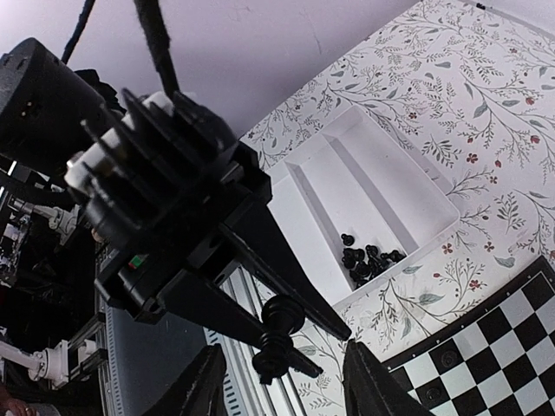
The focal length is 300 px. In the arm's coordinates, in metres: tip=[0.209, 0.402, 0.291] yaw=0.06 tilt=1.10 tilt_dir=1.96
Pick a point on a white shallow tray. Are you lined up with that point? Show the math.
White shallow tray: at (349, 181)
Spot straight below the gripper: (288, 358)
Offset right in the image ≈ -0.043 m, after correcting for the viewing angle (in raw pixels, the point is right of the landing spot)
Offset up in the image ≈ 0.264 m
Image right, in the arm's axes = (cos(yaw), sin(yaw)) = (cos(0.06), sin(0.06)) = (0.998, 0.060)
Image up, in the arm's axes = (-sin(yaw), cos(yaw)) = (-0.060, 0.998)
Move = offset right * image right + offset up * image up = -0.043 * (0.998, 0.060) + 0.264 * (-0.060, 0.998) = (-0.059, 0.261) m
New position = tip + move = (0.209, 0.402) + (-0.059, 0.261) = (0.150, 0.663) m
Length of the move = sqrt((-0.059)^2 + 0.261^2) = 0.268 m
Lined up (within 0.02 m)? 0.268 >= 0.02, so no
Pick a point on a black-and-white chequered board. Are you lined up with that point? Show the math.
Black-and-white chequered board: at (486, 366)
Spot straight below the gripper: (288, 358)
Offset right in the image ≈ 0.085 m
Offset up in the image ≈ -0.031 m
Image right, in the arm's axes = (cos(yaw), sin(yaw)) = (cos(0.06), sin(0.06)) = (0.998, 0.060)
Image up, in the arm's axes = (-sin(yaw), cos(yaw)) = (-0.060, 0.998)
Move = offset right * image right + offset up * image up = 0.085 * (0.998, 0.060) + (-0.031) * (-0.060, 0.998) = (0.087, -0.026) m
New position = tip + move = (0.209, 0.402) + (0.087, -0.026) = (0.296, 0.376) m
Length of the move = sqrt(0.087^2 + (-0.026)^2) = 0.091 m
Lined up (within 0.02 m)? 0.091 >= 0.02, so no
